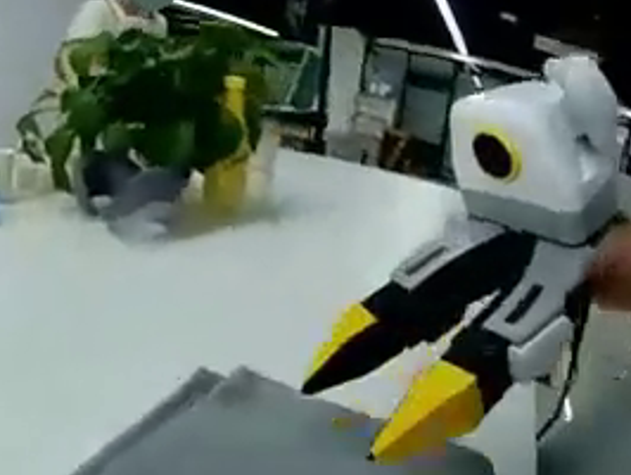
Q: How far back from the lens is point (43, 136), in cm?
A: I'd say 65 centimeters.
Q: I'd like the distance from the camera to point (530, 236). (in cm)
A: Estimated at 23 centimeters.
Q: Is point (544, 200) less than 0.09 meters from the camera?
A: no
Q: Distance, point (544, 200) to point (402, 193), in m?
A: It's about 1.12 meters.
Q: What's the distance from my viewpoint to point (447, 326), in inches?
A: About 10 inches.
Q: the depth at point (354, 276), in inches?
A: It's about 23 inches away.
